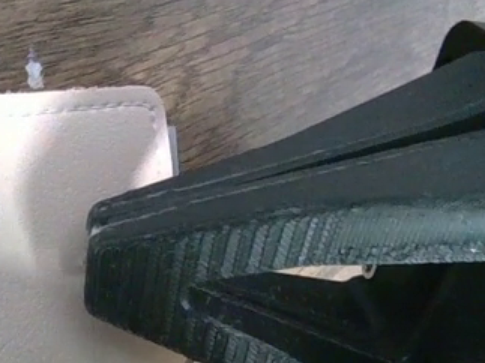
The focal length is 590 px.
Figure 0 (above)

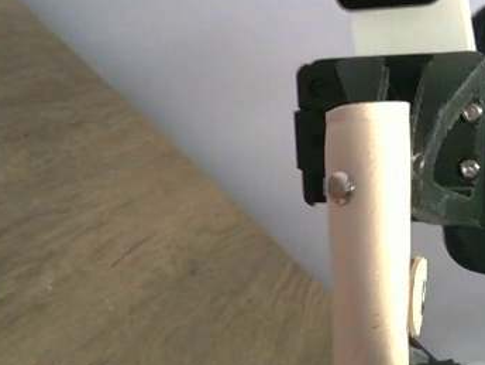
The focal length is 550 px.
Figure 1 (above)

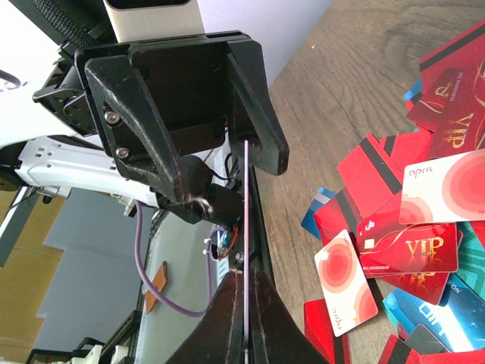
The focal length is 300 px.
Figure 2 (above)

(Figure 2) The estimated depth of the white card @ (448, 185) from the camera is 21.8 centimetres.
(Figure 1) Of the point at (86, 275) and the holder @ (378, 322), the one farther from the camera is the point at (86, 275).
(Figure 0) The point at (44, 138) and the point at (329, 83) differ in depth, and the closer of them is the point at (44, 138).
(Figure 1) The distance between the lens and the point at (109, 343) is 44.4 centimetres.
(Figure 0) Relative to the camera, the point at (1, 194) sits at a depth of 8.3 centimetres.
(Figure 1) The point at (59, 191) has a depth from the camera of 53.7 centimetres.
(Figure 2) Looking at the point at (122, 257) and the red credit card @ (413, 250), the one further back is the point at (122, 257).
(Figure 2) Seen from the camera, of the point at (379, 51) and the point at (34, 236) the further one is the point at (34, 236).
